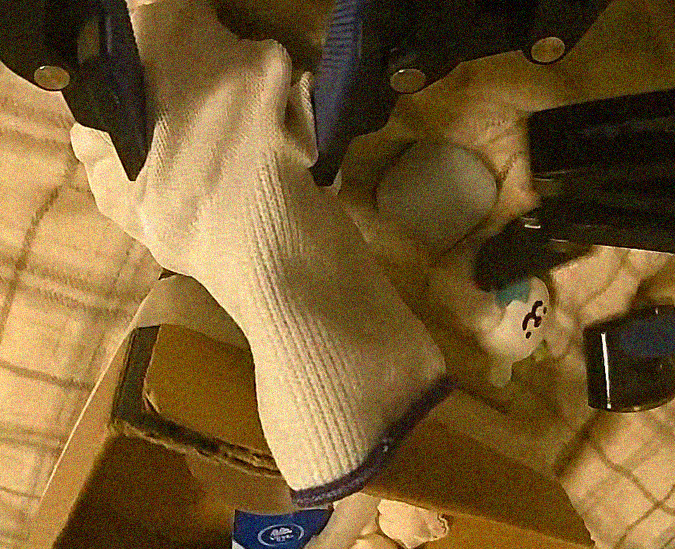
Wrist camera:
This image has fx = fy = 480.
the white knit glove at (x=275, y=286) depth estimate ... 3.7 in
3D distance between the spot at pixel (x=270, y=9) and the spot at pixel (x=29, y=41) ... 3.2 in
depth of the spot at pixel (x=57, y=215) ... 7.1 in
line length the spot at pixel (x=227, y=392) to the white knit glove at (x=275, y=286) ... 2.0 in
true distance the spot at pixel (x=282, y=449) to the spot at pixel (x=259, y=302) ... 1.2 in
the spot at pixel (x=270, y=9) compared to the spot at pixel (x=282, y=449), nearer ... The spot at pixel (x=282, y=449)
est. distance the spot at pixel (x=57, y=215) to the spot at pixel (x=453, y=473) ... 7.4 in
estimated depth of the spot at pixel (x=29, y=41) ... 2.2 in
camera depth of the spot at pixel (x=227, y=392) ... 5.2 in
